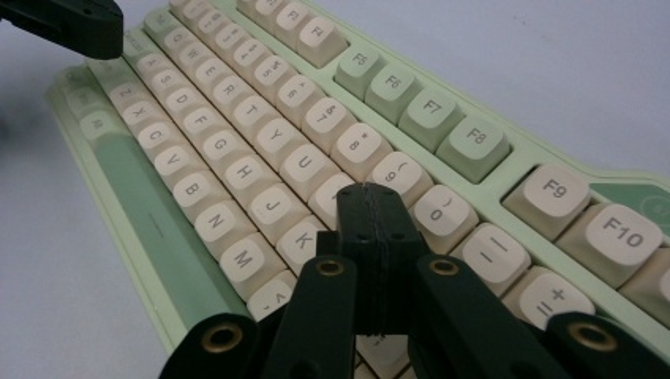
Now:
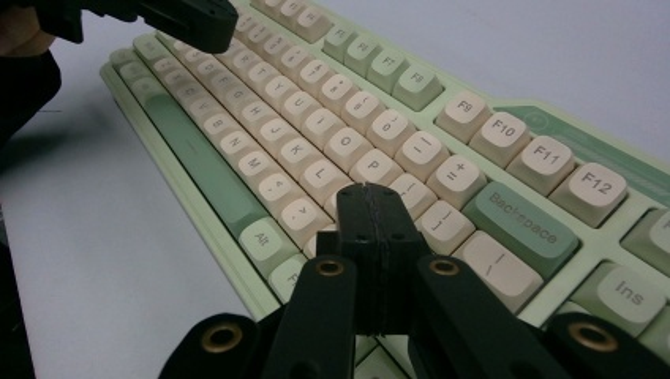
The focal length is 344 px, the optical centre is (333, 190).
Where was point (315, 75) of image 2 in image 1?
[326, 121]
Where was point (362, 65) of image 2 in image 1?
[393, 108]
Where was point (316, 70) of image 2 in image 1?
[328, 114]
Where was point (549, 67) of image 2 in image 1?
[634, 100]
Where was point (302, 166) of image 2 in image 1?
hidden
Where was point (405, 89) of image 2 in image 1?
[459, 152]
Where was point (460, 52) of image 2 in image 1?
[511, 76]
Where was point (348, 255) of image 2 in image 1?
on the gripper
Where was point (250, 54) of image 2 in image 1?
[236, 83]
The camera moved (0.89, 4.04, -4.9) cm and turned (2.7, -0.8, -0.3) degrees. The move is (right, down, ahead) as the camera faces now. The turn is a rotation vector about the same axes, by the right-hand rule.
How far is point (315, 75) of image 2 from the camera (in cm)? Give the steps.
Same point in image 1: (326, 121)
Lens distortion: small
Without the rotation = (326, 121) rotated by (-2.7, 0.8, 0.3) degrees = (331, 138)
Shift in y = 138 - 75 = 63 px
Pixels from centre = 138 - 190 = -52 px
Depth = (focal length * move down - pixels from centre * move ahead) / shift = (344 * 4.04 - (-52) * (-4.9)) / 63 = (1389.76 - 254.8) / 63 = 1134.96 / 63 = 18.0 cm
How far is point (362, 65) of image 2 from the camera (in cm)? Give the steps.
Same point in image 1: (393, 108)
Lens distortion: small
Without the rotation = (393, 108) rotated by (-2.7, 0.8, 0.3) degrees = (398, 125)
Shift in y = 125 - 65 = 60 px
Pixels from centre = 125 - 190 = -65 px
Depth = (focal length * move down - pixels from centre * move ahead) / shift = (344 * 4.04 - (-65) * (-4.9)) / 60 = (1389.76 - 318.5) / 60 = 1071.26 / 60 = 17.9 cm
